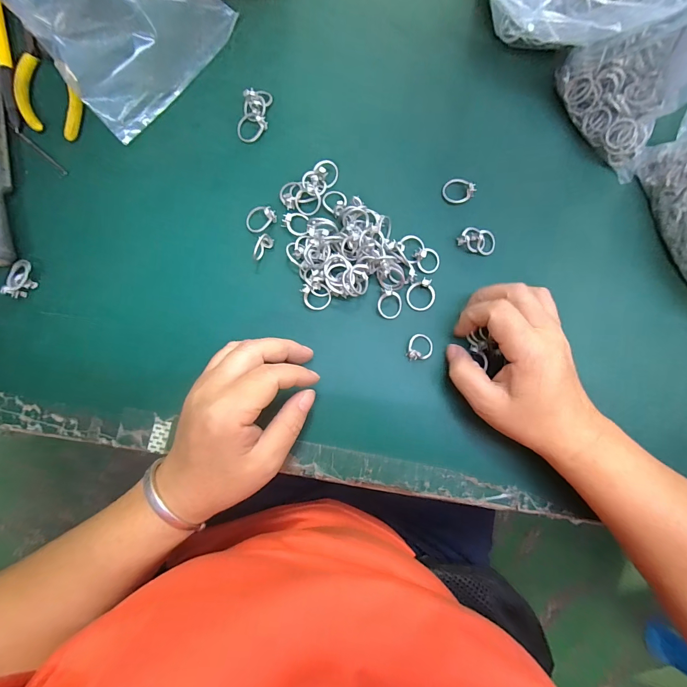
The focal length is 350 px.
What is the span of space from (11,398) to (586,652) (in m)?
1.43

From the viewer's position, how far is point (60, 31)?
24.4 cm

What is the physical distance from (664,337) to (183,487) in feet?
1.26

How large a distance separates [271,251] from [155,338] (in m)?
0.11

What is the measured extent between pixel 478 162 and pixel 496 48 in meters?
0.11

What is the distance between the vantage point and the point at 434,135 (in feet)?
0.97

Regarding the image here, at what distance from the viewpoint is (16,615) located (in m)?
0.20

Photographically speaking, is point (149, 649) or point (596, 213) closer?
point (149, 649)

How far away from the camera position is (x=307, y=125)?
11.49 inches

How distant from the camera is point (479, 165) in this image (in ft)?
0.97

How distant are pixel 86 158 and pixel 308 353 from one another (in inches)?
9.55

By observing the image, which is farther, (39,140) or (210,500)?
(39,140)

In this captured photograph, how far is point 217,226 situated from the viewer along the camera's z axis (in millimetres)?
278

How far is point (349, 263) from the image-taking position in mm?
264

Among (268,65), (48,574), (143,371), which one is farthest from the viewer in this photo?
(268,65)

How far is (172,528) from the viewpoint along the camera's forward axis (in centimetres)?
21.6

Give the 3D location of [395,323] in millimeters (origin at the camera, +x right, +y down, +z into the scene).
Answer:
(41, -16, 278)

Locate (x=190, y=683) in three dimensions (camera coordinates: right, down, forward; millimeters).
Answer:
(-60, 134, 136)

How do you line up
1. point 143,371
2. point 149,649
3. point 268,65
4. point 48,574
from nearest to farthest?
point 149,649, point 48,574, point 143,371, point 268,65

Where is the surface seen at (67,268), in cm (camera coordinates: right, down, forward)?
(-21.6, -5.9, 26.7)

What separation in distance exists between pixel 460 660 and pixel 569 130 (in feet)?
1.31

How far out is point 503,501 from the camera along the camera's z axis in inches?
10.61

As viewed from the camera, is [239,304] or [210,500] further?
[239,304]
